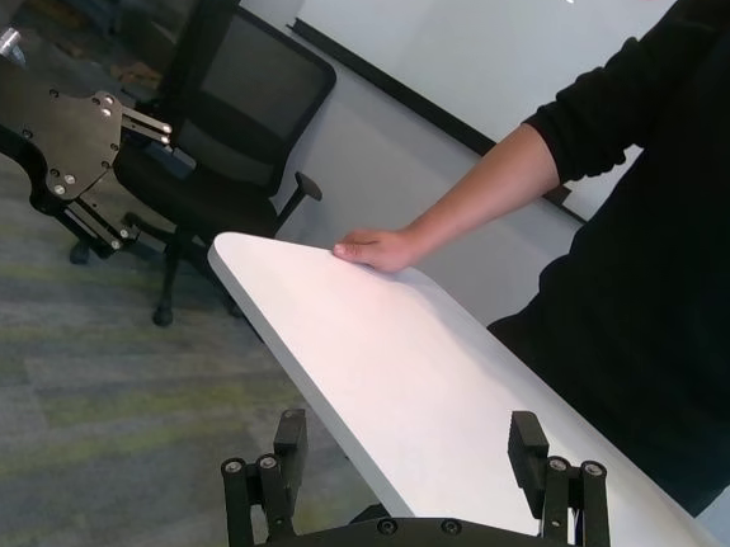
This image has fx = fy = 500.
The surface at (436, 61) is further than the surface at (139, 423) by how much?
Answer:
40.0 cm
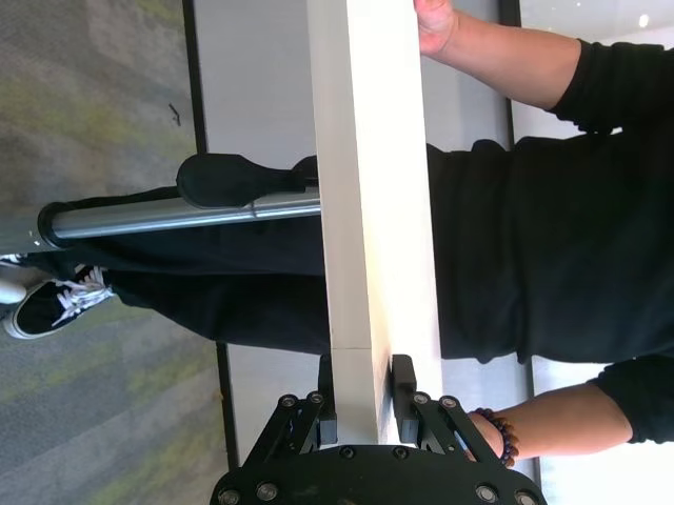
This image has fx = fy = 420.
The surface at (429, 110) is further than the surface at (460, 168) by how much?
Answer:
63.3 cm
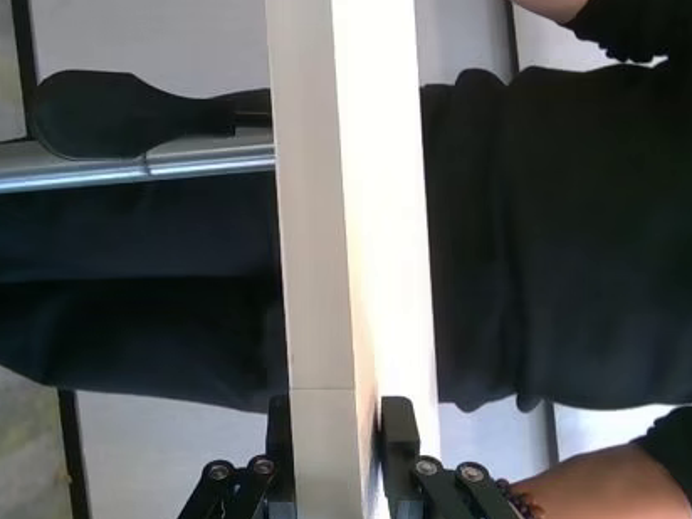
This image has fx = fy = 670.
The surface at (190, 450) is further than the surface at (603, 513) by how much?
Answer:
78.1 cm
